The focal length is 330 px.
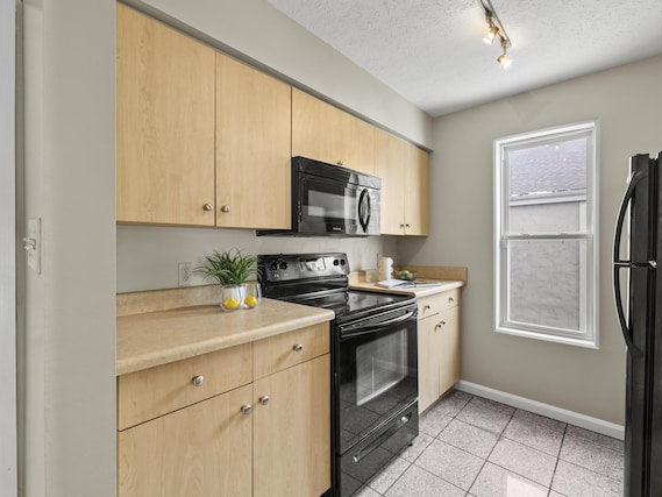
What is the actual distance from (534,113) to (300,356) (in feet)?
8.38

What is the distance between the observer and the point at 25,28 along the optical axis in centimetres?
110

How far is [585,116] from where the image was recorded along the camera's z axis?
91.8 inches

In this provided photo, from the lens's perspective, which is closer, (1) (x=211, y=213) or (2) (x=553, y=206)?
(1) (x=211, y=213)

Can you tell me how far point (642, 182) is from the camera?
1.44 m

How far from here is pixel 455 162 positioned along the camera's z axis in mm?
2988

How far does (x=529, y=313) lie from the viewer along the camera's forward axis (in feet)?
8.76

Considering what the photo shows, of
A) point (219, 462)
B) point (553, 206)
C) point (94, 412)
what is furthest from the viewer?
point (553, 206)

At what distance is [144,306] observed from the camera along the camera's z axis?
5.10 ft

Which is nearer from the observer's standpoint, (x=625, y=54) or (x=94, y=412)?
(x=94, y=412)

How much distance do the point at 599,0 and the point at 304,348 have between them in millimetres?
2216

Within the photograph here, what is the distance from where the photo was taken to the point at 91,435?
852mm

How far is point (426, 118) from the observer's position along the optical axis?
305 cm

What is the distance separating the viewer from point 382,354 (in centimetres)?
190

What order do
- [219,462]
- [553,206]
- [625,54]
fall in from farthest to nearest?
[553,206] > [625,54] > [219,462]

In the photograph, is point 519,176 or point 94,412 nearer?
point 94,412

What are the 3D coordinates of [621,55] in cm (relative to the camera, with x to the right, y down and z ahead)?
(185, -123, 208)

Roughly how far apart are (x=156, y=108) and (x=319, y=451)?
1670mm

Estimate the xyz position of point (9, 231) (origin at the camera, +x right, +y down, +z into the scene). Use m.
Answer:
(-1.09, -0.06, 1.12)

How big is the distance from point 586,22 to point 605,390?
2329 mm

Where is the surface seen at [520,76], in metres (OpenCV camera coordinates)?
(1.36, -1.23, 2.35)

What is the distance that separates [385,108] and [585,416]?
106 inches

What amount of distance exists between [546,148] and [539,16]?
3.68 feet
